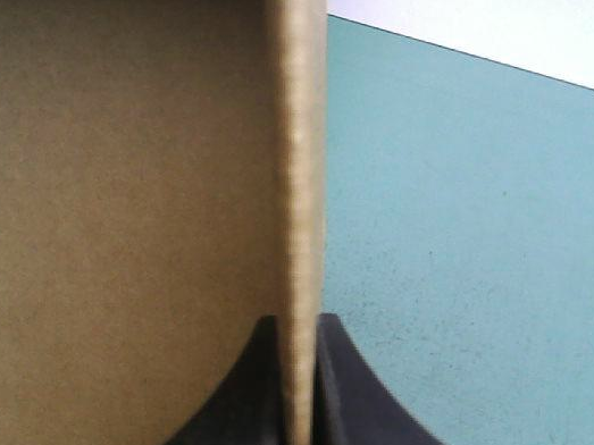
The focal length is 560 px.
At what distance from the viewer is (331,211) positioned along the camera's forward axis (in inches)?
18.49

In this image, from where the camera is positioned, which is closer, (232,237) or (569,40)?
(232,237)

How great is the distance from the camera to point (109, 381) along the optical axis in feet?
0.606

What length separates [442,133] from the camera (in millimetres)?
508

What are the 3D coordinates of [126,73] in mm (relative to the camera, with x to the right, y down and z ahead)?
(-50, -44, 164)

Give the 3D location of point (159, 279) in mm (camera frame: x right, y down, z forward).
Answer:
(-43, 18, 176)

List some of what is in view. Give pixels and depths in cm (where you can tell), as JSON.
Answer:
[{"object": "teal-green cover", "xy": [473, 248], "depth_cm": 46.1}, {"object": "box", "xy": [299, 133]}]

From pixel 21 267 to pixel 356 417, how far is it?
0.138m

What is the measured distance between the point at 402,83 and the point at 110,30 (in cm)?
40.7

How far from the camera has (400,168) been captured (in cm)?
49.1

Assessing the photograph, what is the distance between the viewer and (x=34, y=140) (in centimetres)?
17.0

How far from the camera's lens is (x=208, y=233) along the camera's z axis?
172mm

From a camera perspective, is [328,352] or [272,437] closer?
[272,437]

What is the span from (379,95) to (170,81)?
38.6 centimetres

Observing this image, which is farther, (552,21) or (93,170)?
(552,21)

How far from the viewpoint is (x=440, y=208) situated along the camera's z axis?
47.5 centimetres

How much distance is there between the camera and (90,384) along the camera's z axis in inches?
7.31

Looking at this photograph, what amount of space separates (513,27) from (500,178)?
0.163 metres
